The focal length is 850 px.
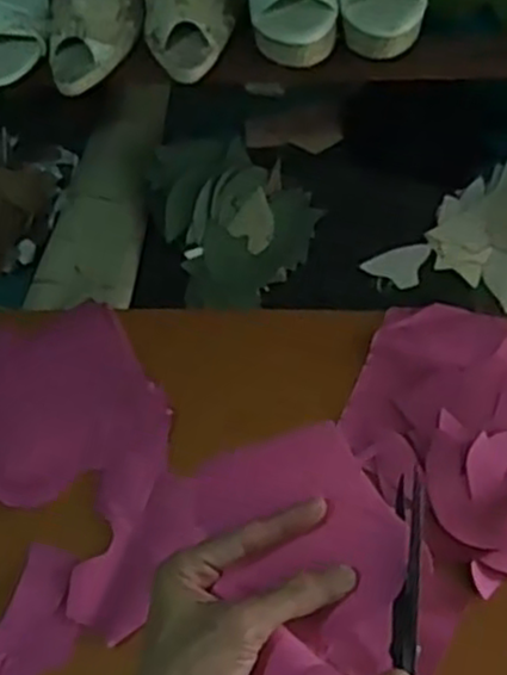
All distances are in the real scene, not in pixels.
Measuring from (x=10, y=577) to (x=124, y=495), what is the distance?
0.133m

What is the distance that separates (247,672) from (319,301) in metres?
0.659

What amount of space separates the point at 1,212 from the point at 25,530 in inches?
18.17

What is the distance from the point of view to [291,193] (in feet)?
3.554

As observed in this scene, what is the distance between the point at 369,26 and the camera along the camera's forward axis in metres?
0.845

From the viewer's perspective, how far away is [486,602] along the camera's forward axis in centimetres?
71.4

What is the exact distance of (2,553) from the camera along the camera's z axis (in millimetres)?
778

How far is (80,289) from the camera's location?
102.8 centimetres

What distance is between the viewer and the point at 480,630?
2.307ft

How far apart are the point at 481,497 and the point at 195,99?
2.259ft

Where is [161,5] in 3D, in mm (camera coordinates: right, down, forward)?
(-89, -311, 872)

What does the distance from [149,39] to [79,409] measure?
36.6 centimetres

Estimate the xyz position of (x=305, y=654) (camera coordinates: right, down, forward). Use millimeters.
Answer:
(27, 161, 412)

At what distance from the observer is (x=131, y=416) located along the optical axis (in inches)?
33.24

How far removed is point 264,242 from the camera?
1.046 metres

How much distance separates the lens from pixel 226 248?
103.7 cm

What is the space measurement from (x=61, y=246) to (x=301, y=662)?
2.419 ft

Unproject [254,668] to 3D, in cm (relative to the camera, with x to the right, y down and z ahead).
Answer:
(0.1, 16.6, 40.5)
